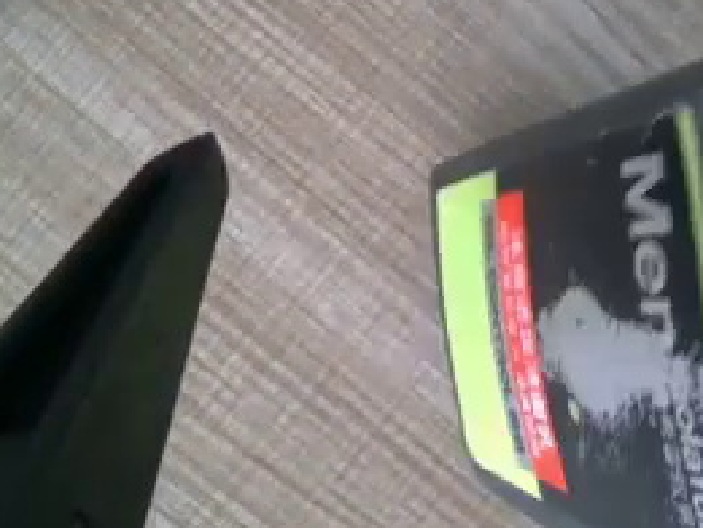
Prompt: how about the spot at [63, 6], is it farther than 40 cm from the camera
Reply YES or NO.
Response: NO

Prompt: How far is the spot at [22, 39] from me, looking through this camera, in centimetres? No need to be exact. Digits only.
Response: 18

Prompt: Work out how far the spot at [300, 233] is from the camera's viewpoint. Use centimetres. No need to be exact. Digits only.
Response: 18

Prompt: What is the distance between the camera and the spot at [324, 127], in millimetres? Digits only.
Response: 178

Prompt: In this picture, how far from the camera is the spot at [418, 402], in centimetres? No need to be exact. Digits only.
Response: 19

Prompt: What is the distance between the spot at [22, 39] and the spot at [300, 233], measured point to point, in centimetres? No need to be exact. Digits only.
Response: 6

